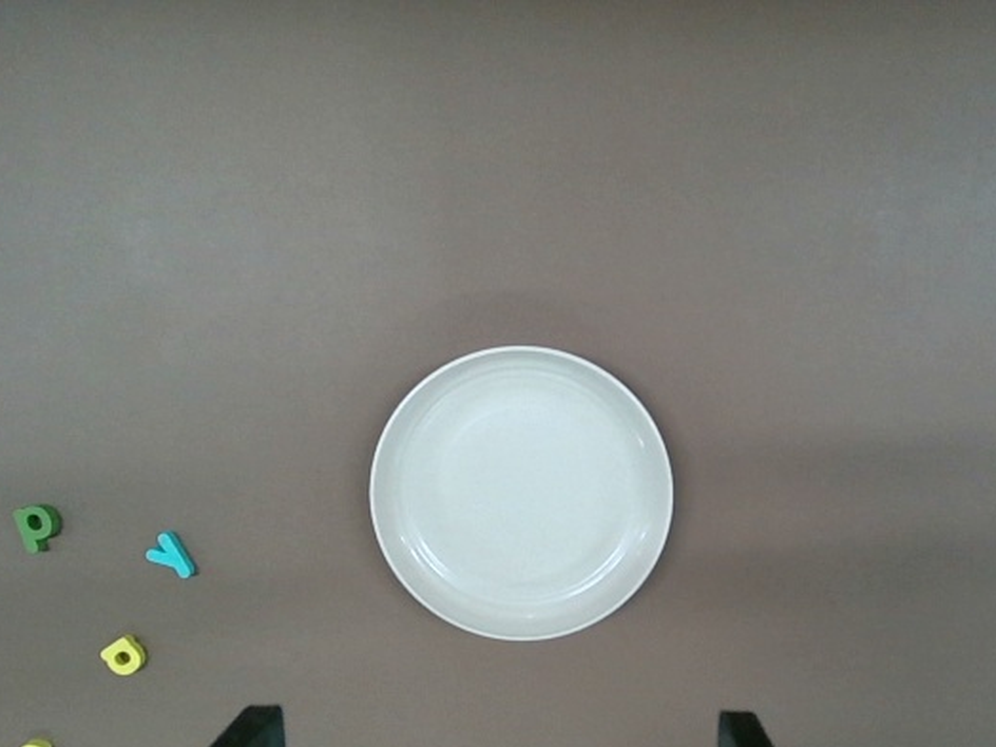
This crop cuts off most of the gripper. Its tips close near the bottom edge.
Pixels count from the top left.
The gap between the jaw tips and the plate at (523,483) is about 13.4 inches.
